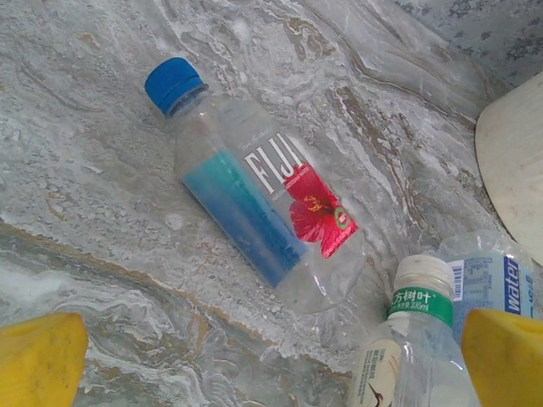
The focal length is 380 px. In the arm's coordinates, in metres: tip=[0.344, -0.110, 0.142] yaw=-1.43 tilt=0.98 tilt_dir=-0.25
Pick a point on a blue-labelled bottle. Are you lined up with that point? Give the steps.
Blue-labelled bottle: pixel (248, 171)
Going straight down, the gripper lands at: (151, 348)
Offset right in the image: about 0.026 m
Offset up in the image: about 0.084 m
Image right, in the arm's axes = (cos(yaw), sin(yaw)) = (cos(-1.43), sin(-1.43)) = (0.140, -0.990)
Image up, in the arm's axes = (-sin(yaw), cos(yaw)) = (0.990, 0.140)
Move = offset right * image right + offset up * image up = 0.026 * (0.140, -0.990) + 0.084 * (0.990, 0.140) = (0.087, -0.014) m
New position = tip + move = (0.344, -0.110) + (0.087, -0.014) = (0.431, -0.124) m
Length of the move = sqrt(0.087^2 + (-0.014)^2) = 0.088 m
Lined up (within 0.02 m)? 0.088 >= 0.02, so no
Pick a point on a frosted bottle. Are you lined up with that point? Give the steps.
Frosted bottle: pixel (411, 376)
Going straight down, the gripper lands at: (151, 348)
Offset right in the image: about 0.133 m
Offset up in the image: about -0.013 m
Image right, in the arm's axes = (cos(yaw), sin(yaw)) = (cos(-1.43), sin(-1.43)) = (0.140, -0.990)
Image up, in the arm's axes = (-sin(yaw), cos(yaw)) = (0.990, 0.140)
Move = offset right * image right + offset up * image up = 0.133 * (0.140, -0.990) + (-0.013) * (0.990, 0.140) = (0.006, -0.133) m
New position = tip + move = (0.344, -0.110) + (0.006, -0.133) = (0.350, -0.243) m
Length of the move = sqrt(0.006^2 + (-0.133)^2) = 0.133 m
Lined up (within 0.02 m)? 0.133 >= 0.02, so no
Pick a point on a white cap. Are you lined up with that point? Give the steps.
White cap: pixel (428, 267)
Going straight down, the gripper lands at: (151, 348)
Offset right in the image: about 0.177 m
Offset up in the image: about 0.056 m
Image right, in the arm's axes = (cos(yaw), sin(yaw)) = (cos(-1.43), sin(-1.43)) = (0.140, -0.990)
Image up, in the arm's axes = (-sin(yaw), cos(yaw)) = (0.990, 0.140)
Move = offset right * image right + offset up * image up = 0.177 * (0.140, -0.990) + 0.056 * (0.990, 0.140) = (0.080, -0.167) m
New position = tip + move = (0.344, -0.110) + (0.080, -0.167) = (0.424, -0.277) m
Length of the move = sqrt(0.080^2 + (-0.167)^2) = 0.185 m
Lined up (within 0.02 m)? 0.185 >= 0.02, so no
